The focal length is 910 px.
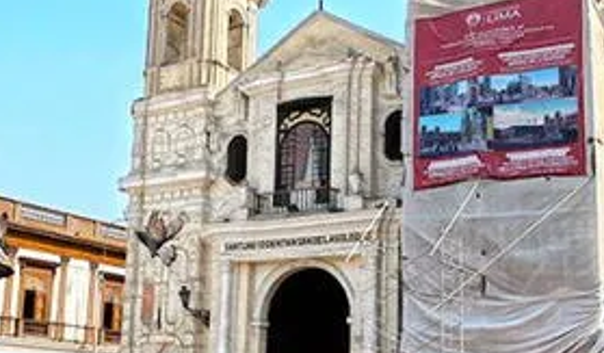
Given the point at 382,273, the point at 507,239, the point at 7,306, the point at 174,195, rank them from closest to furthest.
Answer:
1. the point at 507,239
2. the point at 382,273
3. the point at 174,195
4. the point at 7,306

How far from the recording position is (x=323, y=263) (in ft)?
71.3

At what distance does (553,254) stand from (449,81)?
4.19m

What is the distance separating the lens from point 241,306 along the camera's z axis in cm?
2277

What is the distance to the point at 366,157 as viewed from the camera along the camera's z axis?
21725 mm

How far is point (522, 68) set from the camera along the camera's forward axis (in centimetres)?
1771

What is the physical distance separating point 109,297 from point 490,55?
842 inches

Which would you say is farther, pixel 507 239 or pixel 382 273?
pixel 382 273

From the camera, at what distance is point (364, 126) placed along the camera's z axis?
22.0 meters

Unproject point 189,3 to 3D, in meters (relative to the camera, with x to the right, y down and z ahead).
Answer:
(-3.25, -4.99, 26.63)

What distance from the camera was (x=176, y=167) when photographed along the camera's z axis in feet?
81.2

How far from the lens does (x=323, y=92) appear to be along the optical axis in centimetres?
2299

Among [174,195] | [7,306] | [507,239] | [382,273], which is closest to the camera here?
[507,239]

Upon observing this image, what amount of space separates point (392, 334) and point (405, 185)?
3.59 metres

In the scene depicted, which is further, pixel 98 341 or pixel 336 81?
pixel 98 341

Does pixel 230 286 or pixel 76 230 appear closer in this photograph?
pixel 230 286

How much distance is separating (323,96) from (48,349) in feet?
48.8

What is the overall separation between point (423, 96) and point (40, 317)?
1880 centimetres

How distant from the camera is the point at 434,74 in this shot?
18.8 m

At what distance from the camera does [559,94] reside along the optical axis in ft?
56.4

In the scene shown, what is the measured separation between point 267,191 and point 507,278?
25.8 feet

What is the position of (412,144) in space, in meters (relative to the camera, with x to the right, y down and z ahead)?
(2.24, -0.65, 18.62)

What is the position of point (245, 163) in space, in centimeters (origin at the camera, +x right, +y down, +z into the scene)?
(-149, -34, 2423)
